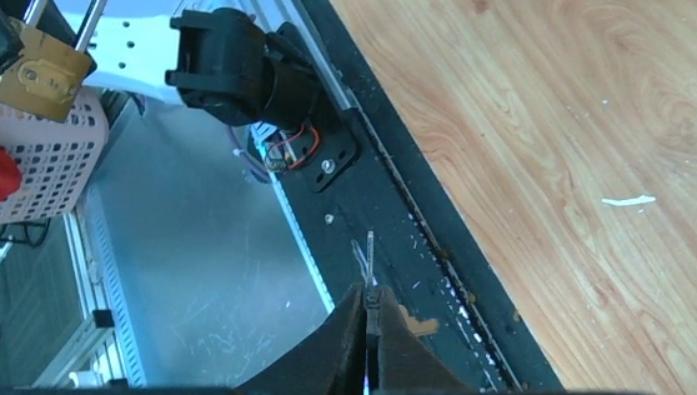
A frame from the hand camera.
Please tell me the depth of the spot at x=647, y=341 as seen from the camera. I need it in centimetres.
approximately 32.7cm

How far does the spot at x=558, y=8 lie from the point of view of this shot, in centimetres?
approximately 40.3cm

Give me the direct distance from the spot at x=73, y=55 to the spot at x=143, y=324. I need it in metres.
approximately 0.627m

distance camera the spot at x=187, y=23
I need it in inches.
approximately 18.0in

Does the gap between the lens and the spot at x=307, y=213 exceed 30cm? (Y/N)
Y

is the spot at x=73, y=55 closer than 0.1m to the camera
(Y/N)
N

